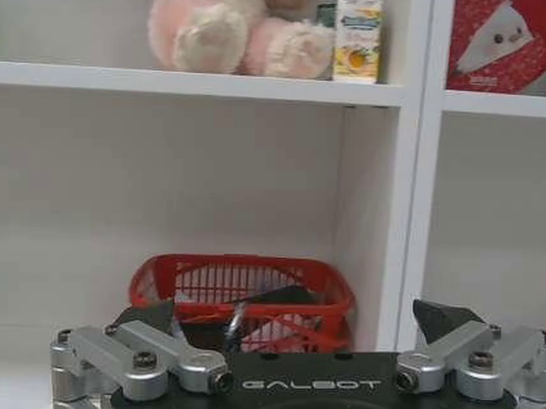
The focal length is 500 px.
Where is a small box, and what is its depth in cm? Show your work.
Position in the image: (359, 17)
Edge pixels: (336, 39), (379, 41)
Size in pixels = sqrt((379 - 336)**2 + (41 - 39)**2) = 43 px
Real size ~ 4.1 cm
Distance = focal length * real size / size in pixels = 500 * 4.1 / 43 = 47.7 cm
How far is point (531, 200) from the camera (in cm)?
71.6
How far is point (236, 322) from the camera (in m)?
0.48
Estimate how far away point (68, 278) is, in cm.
69.1
